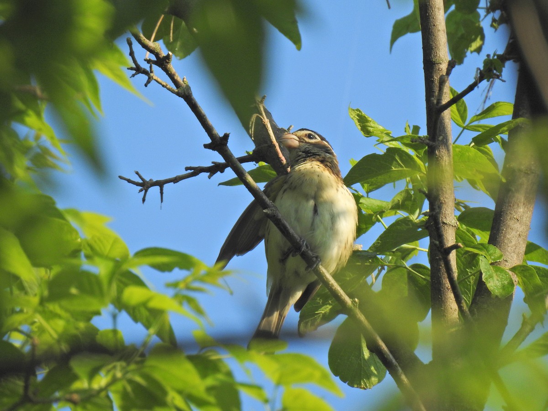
Jaw opening for the bare branch at (181, 177)?
Answer: 0.010 meters
The sunlit leaf at (354, 358) and the bare branch at (181, 177): distance?
Answer: 0.201 meters
